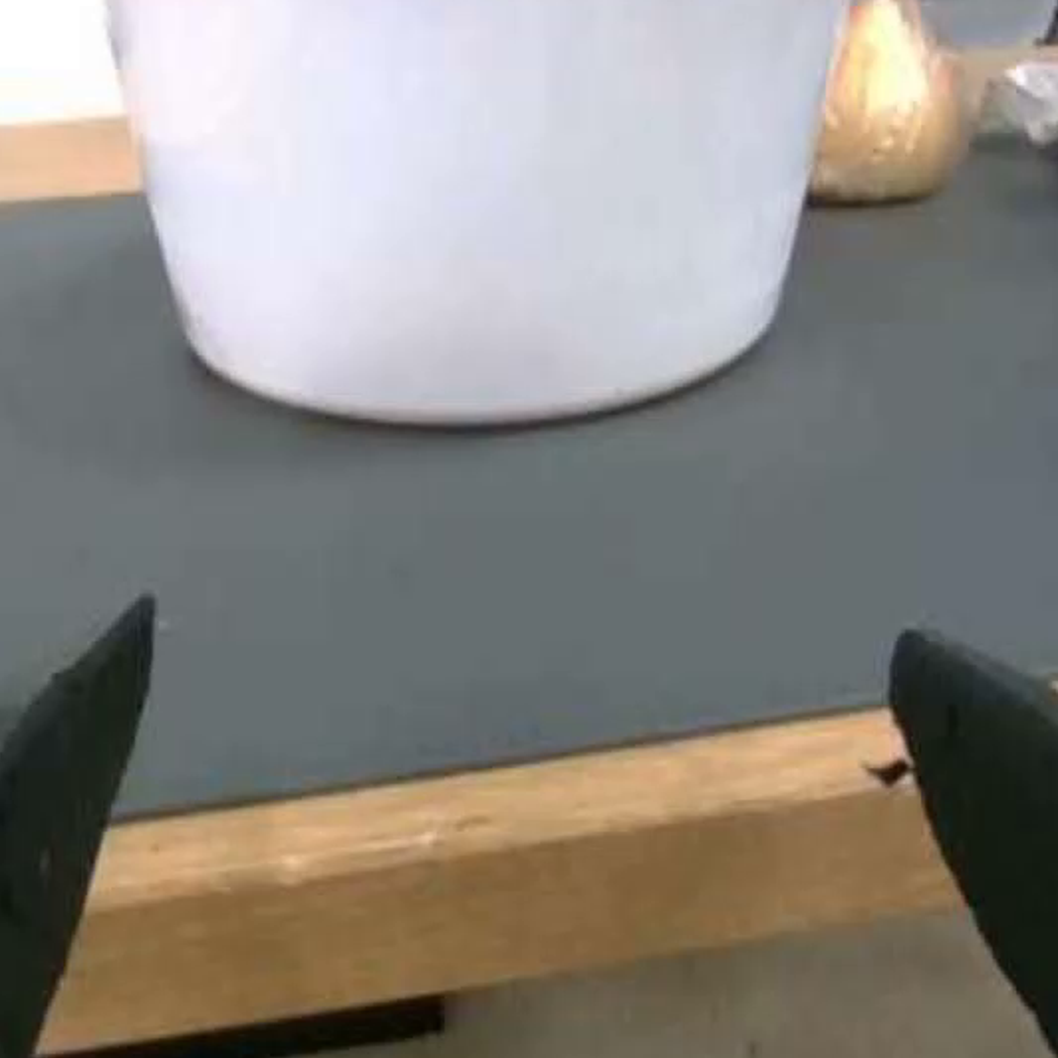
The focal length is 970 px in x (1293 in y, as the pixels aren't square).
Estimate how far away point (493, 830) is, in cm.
15.2
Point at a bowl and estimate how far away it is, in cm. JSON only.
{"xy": [485, 161], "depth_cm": 21.1}
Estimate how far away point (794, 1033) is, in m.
1.09
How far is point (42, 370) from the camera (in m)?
0.30
